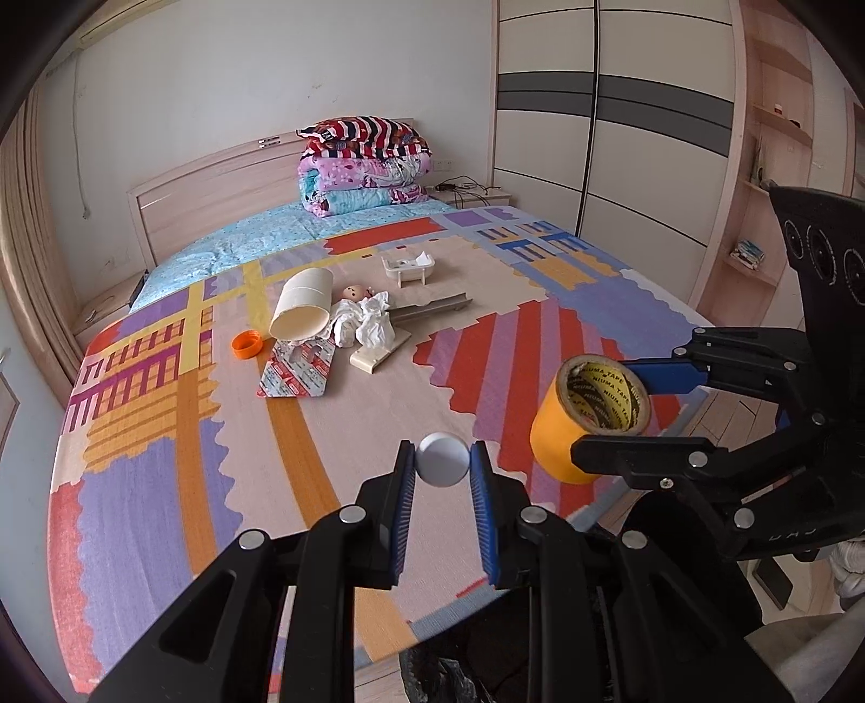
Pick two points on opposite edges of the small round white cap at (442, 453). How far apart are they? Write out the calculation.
True size ≈ 2.1 cm
Opposite edges: (442, 432), (442, 488)
Size in the image = 488 − 432 = 56 px
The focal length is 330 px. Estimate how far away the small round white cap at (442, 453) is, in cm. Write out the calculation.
Depth = focal length × true size ÷ size in the image = 330 × 2.1 ÷ 56 = 12.4 cm
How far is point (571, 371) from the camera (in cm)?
13.7
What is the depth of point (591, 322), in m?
0.320
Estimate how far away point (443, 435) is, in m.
0.118
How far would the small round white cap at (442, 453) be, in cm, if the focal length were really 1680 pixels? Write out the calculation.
Depth = focal length × true size ÷ size in the image = 1680 × 2.1 ÷ 56 = 63.0 cm
